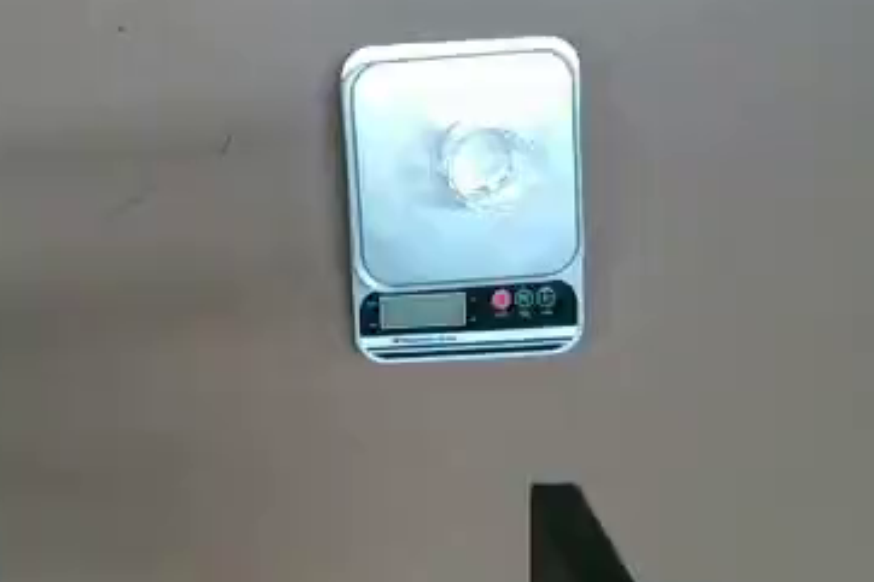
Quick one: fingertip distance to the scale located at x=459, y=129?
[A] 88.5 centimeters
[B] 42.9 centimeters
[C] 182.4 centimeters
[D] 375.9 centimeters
B
